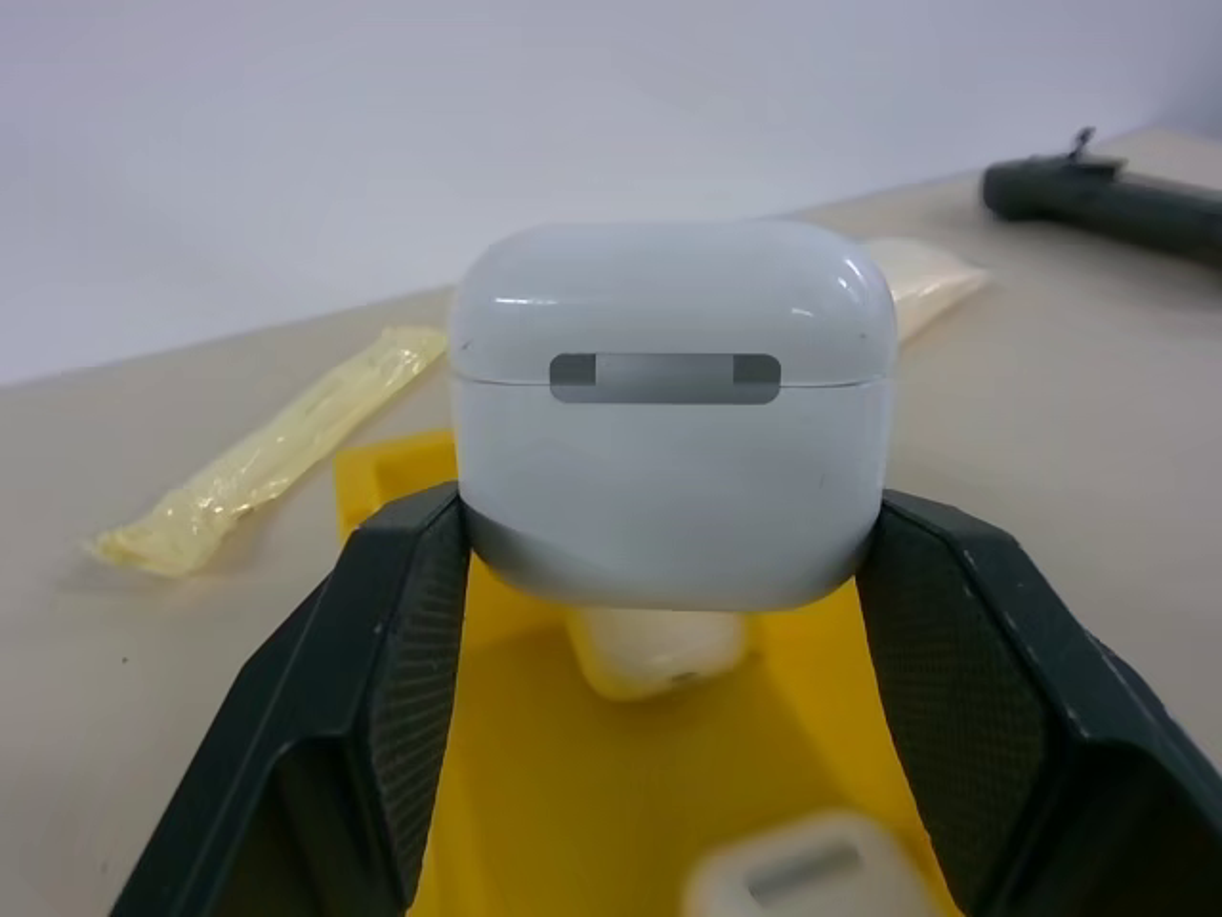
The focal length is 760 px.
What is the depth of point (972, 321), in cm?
43.0
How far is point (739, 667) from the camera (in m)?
0.223
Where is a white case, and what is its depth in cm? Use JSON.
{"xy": [673, 386], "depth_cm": 8.4}
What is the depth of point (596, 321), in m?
0.083
